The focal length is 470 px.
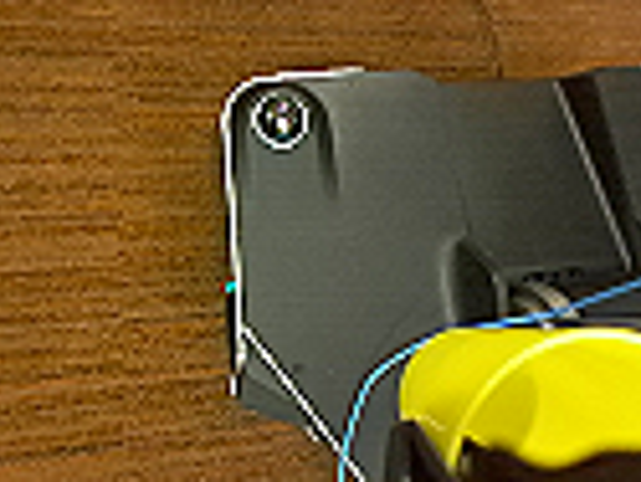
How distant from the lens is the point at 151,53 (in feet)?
2.41

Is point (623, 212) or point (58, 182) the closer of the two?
point (623, 212)

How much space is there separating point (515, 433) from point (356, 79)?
0.40m

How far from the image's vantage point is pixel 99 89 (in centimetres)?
71.6

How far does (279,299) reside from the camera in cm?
42.2

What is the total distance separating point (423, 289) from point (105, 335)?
1.617 ft

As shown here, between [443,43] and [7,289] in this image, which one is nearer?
[7,289]

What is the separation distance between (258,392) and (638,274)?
0.40 m

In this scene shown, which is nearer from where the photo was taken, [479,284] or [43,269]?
[479,284]

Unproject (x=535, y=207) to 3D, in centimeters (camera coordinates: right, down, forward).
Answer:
(23.9, -3.7, 50.5)

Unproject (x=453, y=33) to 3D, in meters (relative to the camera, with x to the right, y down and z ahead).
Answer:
(0.234, -0.364, 0.802)

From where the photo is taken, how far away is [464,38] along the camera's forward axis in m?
0.80

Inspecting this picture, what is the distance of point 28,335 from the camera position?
67.9cm

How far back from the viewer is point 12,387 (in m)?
0.67

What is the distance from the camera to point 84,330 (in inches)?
27.13

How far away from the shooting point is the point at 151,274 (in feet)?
2.32

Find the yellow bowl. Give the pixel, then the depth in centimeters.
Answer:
(566, 392), 15.0 centimeters

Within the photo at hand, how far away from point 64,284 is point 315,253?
45.1 cm
